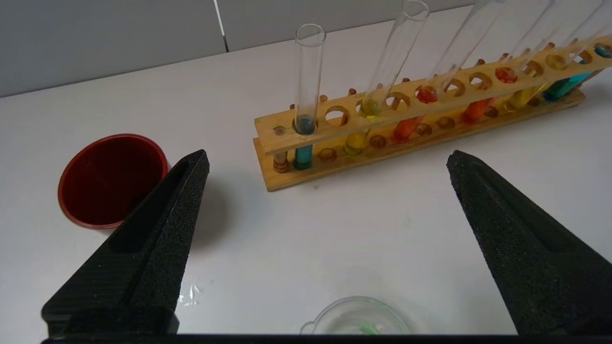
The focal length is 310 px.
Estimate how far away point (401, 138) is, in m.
0.347
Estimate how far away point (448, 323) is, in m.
0.280
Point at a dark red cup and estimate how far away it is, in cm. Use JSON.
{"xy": [111, 178], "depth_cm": 28.3}
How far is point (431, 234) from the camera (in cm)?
32.0
